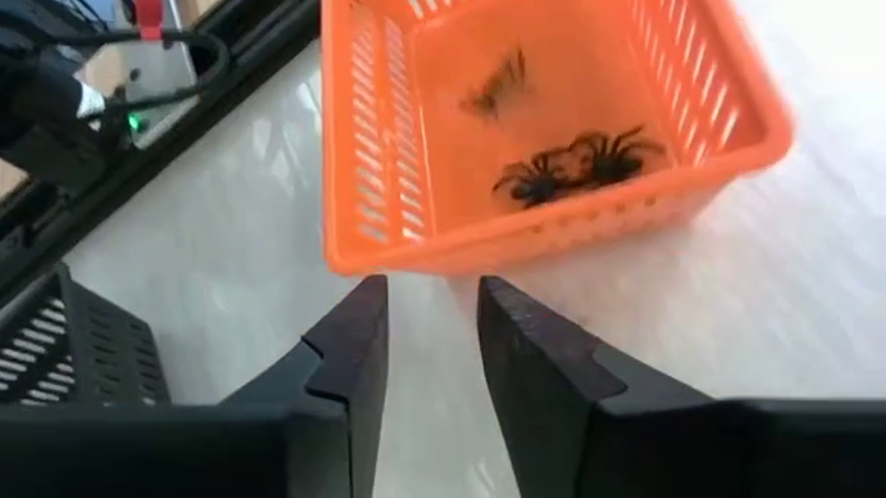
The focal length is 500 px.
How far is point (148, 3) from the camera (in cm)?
25.6
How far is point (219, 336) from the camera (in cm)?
22.8
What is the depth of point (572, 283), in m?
0.163
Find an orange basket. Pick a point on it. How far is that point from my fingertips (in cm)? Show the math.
Where the fingertips would meet: at (444, 307), depth: about 10.9 cm
Orange basket: at (553, 101), depth: about 18.6 cm
Ahead = object depth - fingertip depth = 18.6 - 10.9 = 7.7 cm
Right of the fingertips: about 4.9 cm
Down from the fingertips: about -6.4 cm
Distance = sqrt(ahead^2 + right^2 + down^2) = sqrt(7.7^2 + 4.9^2 + (-6.4)^2) = 11.1 cm
